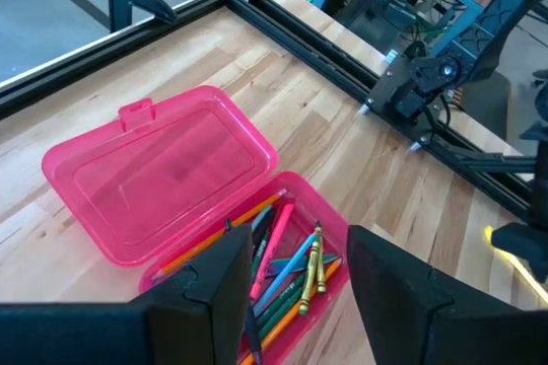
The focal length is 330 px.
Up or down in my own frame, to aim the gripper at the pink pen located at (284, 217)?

down

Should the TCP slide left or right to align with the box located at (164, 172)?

left

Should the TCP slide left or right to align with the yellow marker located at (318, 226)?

right

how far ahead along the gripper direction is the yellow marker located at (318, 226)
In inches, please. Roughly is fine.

10 in

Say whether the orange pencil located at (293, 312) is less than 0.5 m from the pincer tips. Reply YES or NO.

YES

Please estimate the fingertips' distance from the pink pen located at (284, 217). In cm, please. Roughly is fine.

28 cm

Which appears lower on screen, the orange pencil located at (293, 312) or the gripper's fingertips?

the orange pencil located at (293, 312)

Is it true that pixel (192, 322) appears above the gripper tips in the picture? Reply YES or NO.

NO

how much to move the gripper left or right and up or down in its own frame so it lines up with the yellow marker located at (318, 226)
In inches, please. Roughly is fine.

right: 2 in, then down: 5 in

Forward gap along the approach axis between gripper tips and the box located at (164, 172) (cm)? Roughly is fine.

26 cm

